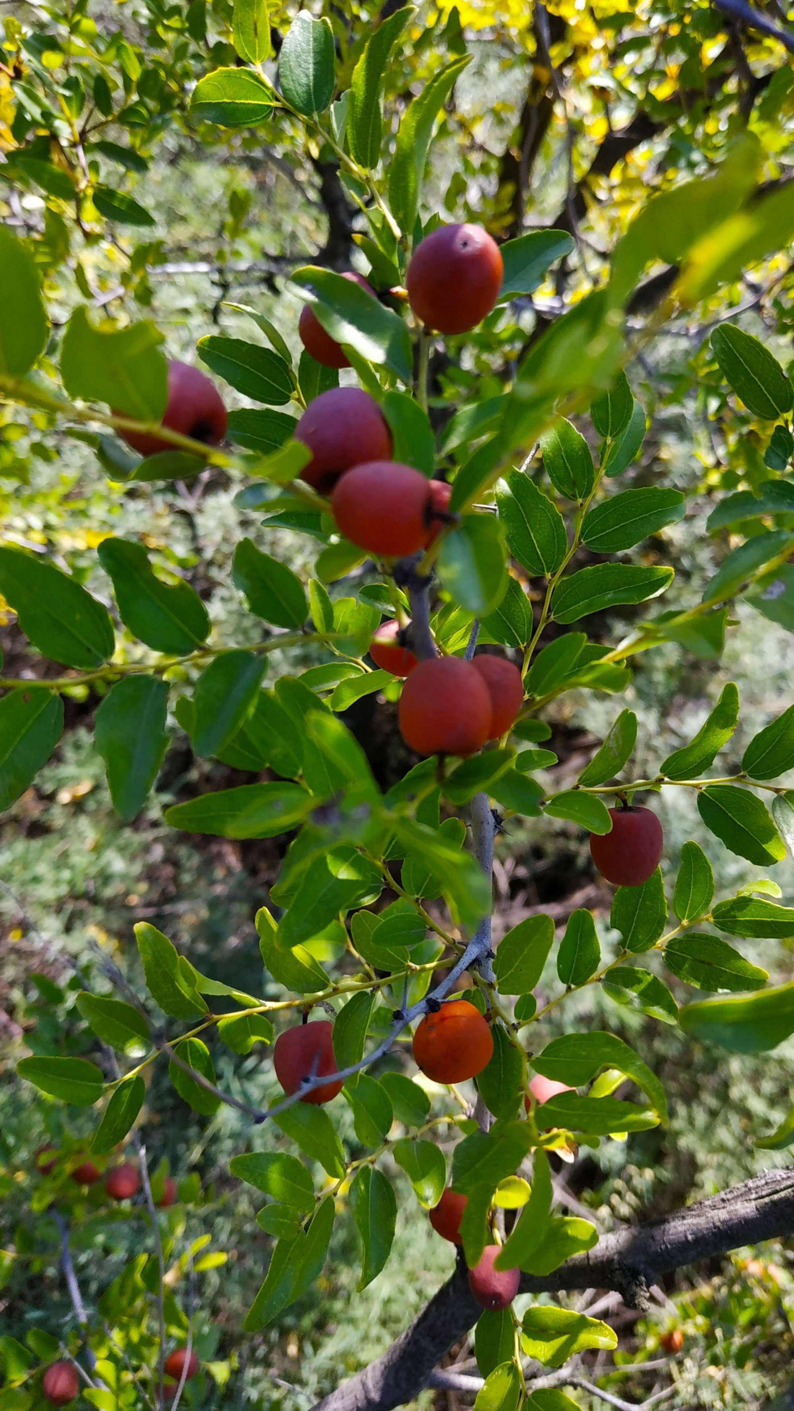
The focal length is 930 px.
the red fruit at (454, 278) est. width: 1.9 centimeters
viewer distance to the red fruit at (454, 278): 15.7 centimeters
